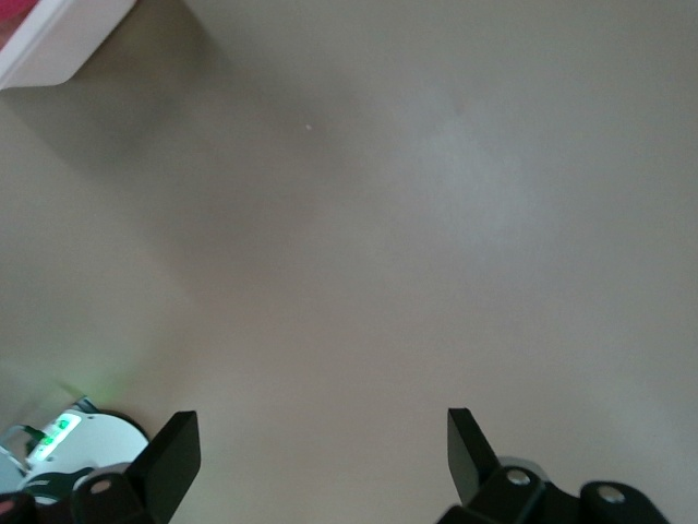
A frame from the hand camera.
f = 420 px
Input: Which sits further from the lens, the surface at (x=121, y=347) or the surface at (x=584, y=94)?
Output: The surface at (x=121, y=347).
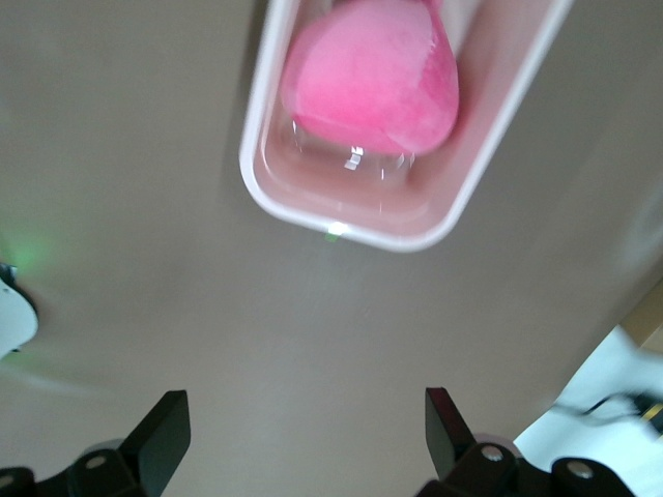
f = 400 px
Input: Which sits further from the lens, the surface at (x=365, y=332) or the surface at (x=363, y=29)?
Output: The surface at (x=365, y=332).
